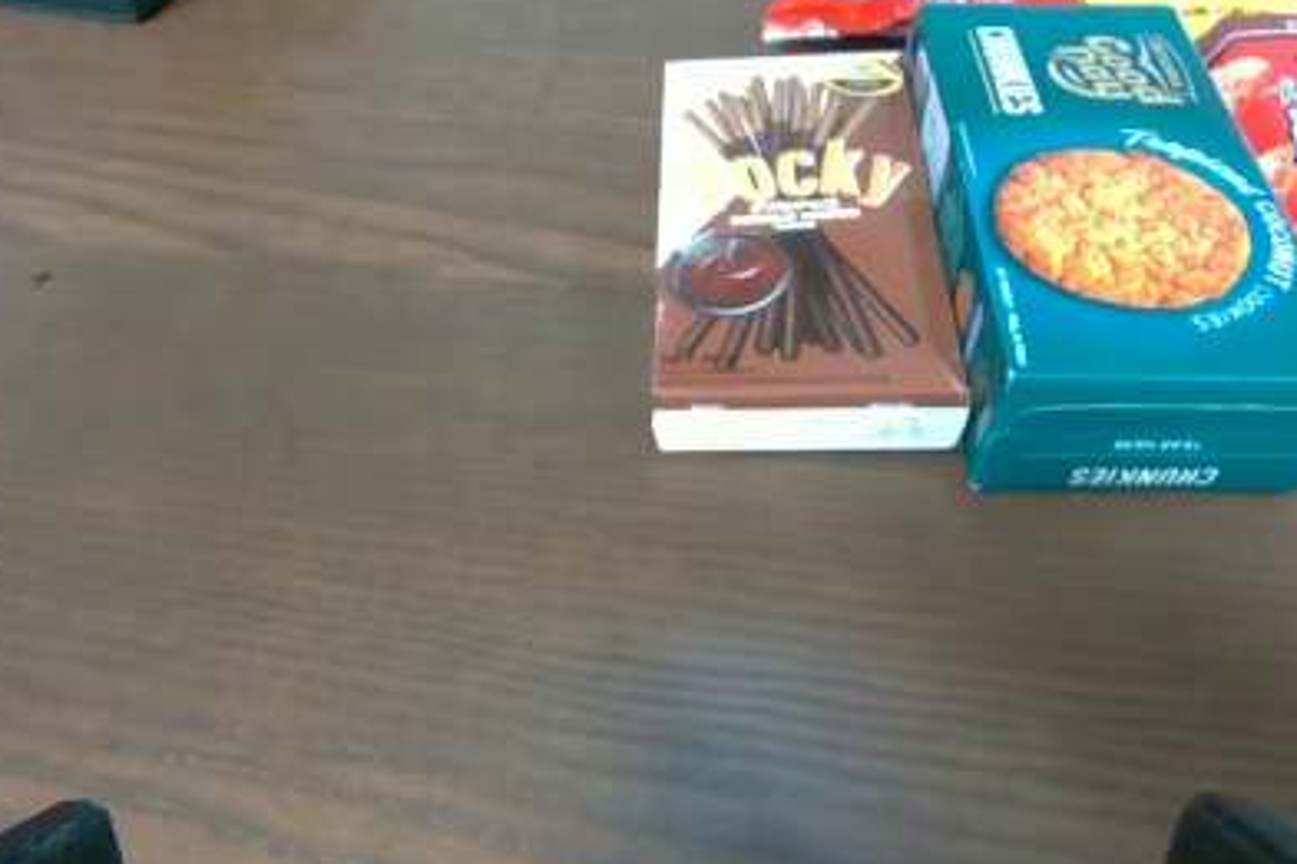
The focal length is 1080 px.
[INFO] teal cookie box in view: Y.
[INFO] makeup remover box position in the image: Not in this picture.
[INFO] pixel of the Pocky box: x=789, y=256
